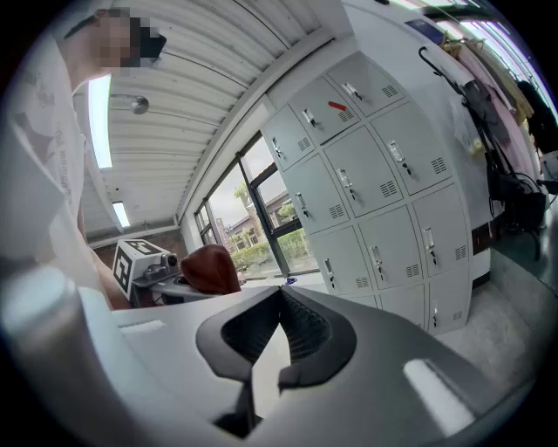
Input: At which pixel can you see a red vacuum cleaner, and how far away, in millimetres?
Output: no red vacuum cleaner in view
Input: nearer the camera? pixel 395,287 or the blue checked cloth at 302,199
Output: not in the image
Input: Locate any lockers with one point.
Output: 375,175
Input: What's the z-distance of the cloth at 210,270 from the camera in millimetres?
Output: 132
